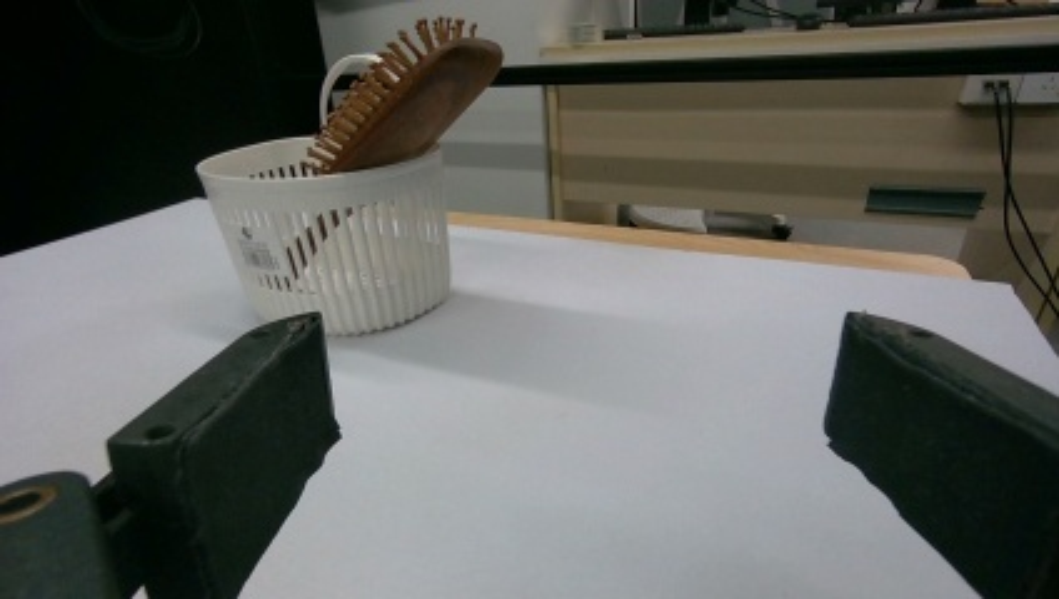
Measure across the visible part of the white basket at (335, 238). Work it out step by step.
True size ≈ 12.9 cm
Edge pixels: (229, 244), (446, 225)
Size in the image = sqrt((446 - 229)^2 + (244 - 225)^2) = 218 px
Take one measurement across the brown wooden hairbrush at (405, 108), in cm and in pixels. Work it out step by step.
True size ≈ 5.0 cm
Edge pixels: (366, 72), (438, 138)
Size in the image = sqrt((438 - 366)^2 + (138 - 72)^2) = 98 px
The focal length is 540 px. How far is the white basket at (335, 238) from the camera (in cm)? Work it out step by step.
Depth = focal length * true size / size in the image = 540 * 12.9 / 218 = 32.0 cm
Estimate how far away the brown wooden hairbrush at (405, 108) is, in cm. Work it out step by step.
Depth = focal length * true size / size in the image = 540 * 5.0 / 98 = 27.6 cm
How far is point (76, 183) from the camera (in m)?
1.248
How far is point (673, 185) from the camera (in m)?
1.448
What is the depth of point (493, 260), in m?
0.434
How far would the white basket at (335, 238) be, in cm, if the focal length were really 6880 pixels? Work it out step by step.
Depth = focal length * true size / size in the image = 6880 * 12.9 / 218 = 407.1 cm
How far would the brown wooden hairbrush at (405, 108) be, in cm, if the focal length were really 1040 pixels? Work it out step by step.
Depth = focal length * true size / size in the image = 1040 * 5.0 / 98 = 53.1 cm
